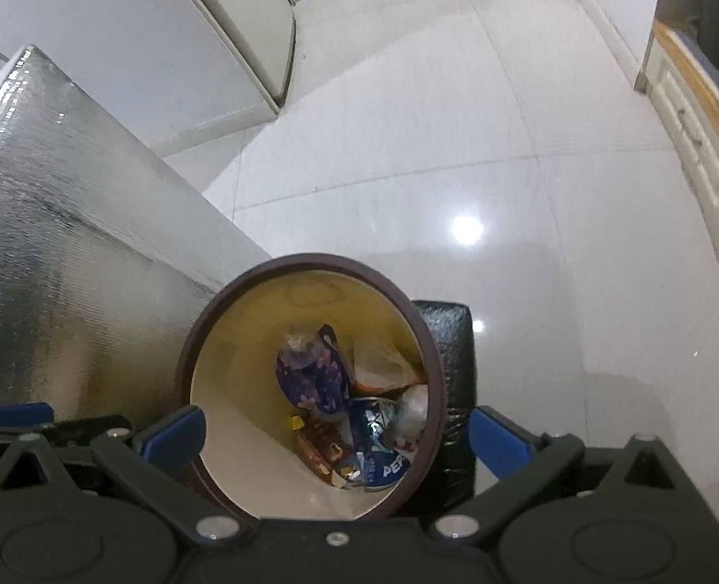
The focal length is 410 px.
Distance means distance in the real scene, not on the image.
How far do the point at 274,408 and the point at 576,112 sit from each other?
0.98 metres

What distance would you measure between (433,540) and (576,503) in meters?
0.03

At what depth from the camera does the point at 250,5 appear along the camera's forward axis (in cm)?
94.1

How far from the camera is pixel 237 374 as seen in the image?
0.42 meters

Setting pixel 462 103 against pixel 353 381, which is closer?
pixel 353 381

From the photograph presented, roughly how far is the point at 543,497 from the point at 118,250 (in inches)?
17.64

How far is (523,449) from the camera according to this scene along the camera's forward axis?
0.09 meters

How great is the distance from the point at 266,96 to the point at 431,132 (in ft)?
1.62

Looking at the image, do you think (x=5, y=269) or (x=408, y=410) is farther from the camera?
(x=408, y=410)

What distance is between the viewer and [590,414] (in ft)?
2.22

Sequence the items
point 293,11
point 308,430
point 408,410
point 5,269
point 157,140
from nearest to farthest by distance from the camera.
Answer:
point 5,269 → point 408,410 → point 308,430 → point 157,140 → point 293,11

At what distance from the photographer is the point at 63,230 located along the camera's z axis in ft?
1.05

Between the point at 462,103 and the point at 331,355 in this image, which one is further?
the point at 462,103

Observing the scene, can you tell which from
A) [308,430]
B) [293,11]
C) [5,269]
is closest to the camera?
[5,269]

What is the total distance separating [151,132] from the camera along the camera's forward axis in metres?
1.14

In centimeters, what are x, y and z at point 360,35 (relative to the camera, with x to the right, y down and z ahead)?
(1.1, -86.1, 117.8)

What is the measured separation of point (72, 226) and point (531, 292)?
783 millimetres

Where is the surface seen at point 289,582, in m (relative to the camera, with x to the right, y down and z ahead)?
(-0.009, 0.038, 0.043)

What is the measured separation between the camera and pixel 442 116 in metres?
0.98

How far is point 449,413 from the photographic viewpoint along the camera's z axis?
20.76 inches

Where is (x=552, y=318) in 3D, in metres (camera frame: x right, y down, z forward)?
(0.389, 0.049, 0.757)

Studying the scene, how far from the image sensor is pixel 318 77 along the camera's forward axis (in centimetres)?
115.9

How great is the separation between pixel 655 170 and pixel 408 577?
1.07 metres
